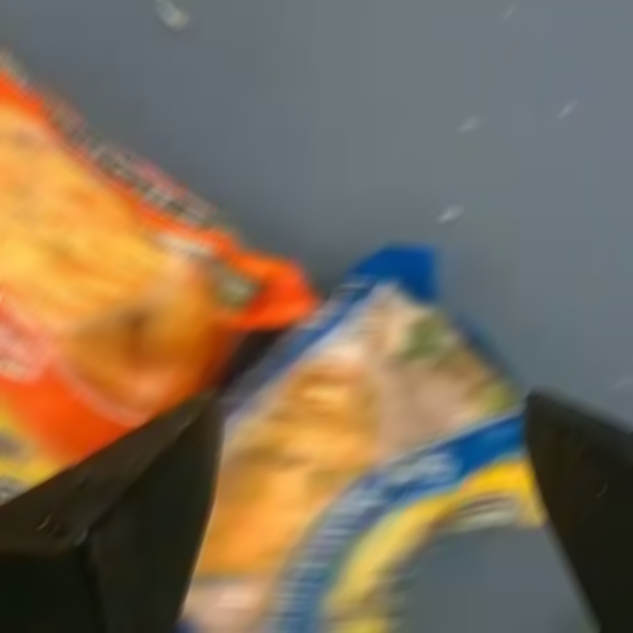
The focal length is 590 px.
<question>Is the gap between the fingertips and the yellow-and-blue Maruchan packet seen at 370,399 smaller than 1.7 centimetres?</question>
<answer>no</answer>
